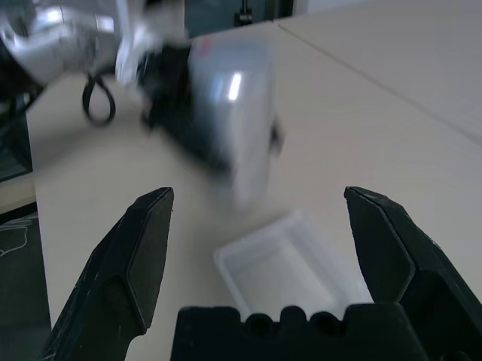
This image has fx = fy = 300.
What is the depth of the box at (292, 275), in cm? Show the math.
Actual size ≈ 11.0 cm
Edge pixels: (237, 304), (331, 255)
Size in pixels = √((331 - 237)² + (304 - 255)²) = 106 px
Depth = focal length · actual size / size in pixels = 300 · 11.0 / 106 = 31.1 cm
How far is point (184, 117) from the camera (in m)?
0.25
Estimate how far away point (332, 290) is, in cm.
29.0
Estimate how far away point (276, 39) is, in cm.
75.2
